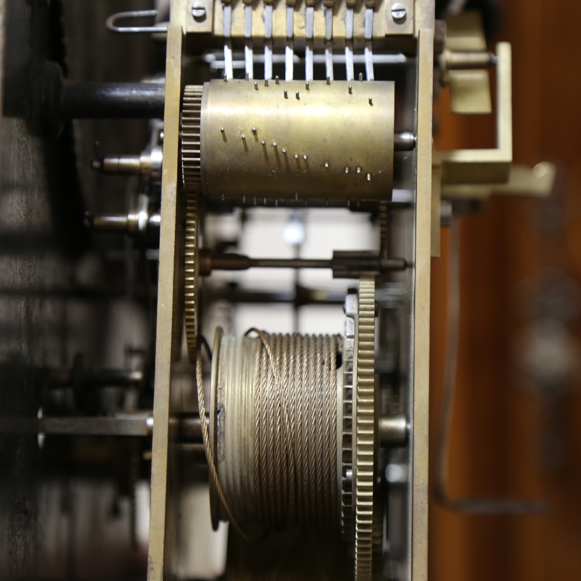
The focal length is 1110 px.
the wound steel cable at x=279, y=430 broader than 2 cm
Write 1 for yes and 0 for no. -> 1
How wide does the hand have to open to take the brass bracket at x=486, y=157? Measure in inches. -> Approximately 0.9 in.
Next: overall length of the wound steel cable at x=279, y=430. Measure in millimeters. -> Approximately 52 mm.
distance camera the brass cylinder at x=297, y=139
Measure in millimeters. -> 284 mm or so.
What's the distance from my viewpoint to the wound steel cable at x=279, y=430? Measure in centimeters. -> It's 29.5 cm away.
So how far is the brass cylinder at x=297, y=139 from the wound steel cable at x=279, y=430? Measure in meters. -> That's roughly 0.077 m.
